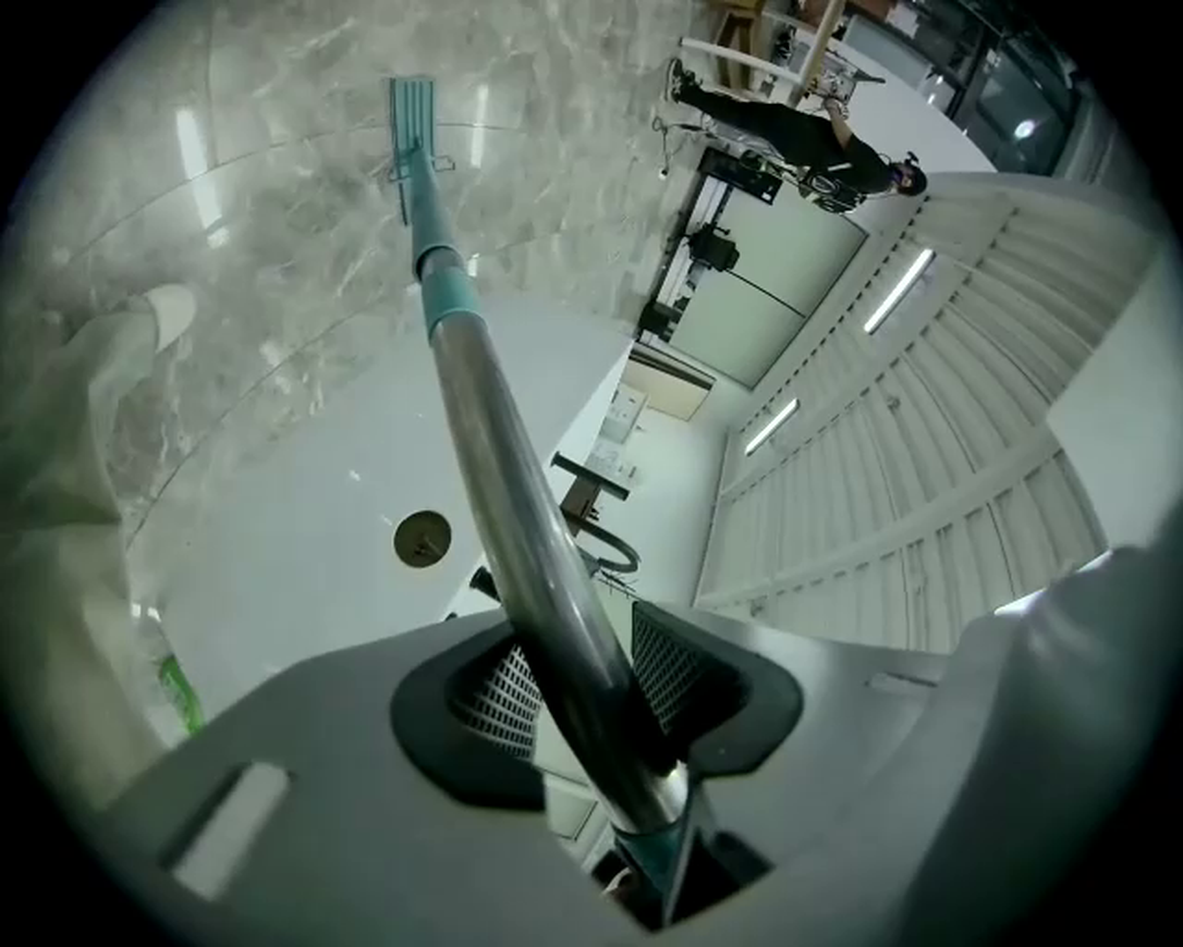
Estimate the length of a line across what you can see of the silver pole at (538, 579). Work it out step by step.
Real size ~ 3.0 cm
Endpoints: (502, 596), (581, 560)
Size in the image = sqrt((581 - 502)**2 + (596 - 560)**2) = 87 px
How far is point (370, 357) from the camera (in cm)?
60.1
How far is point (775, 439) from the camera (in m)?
3.81
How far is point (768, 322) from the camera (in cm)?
414.4
